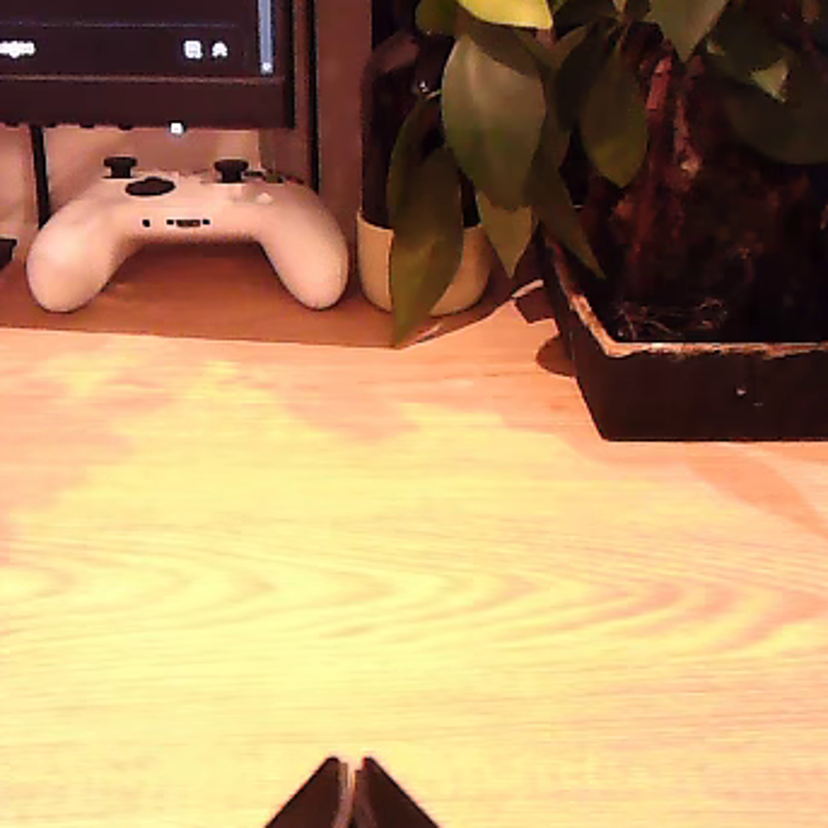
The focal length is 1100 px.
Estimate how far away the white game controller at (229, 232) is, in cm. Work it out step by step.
True size ≈ 15.2 cm
Opposite edges: (37, 234), (341, 231)
Size in the image = √((341 - 37)² + (234 - 231)²) = 304 px
Depth = focal length × true size / size in the image = 1100 × 15.2 / 304 = 55.0 cm
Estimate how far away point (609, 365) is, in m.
0.43
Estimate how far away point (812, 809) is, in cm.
29.1
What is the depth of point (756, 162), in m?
0.46
